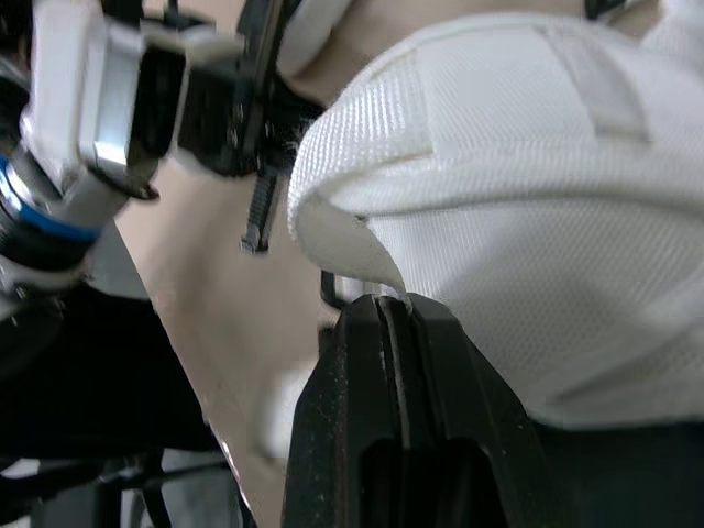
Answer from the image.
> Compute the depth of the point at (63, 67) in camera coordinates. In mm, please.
127 millimetres
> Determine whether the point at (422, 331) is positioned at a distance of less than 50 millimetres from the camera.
no
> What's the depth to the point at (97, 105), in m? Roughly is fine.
0.13 metres
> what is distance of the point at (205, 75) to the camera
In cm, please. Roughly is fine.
16 centimetres
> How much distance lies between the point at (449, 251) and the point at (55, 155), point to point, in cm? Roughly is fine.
13 centimetres
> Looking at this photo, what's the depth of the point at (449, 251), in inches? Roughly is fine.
4 inches
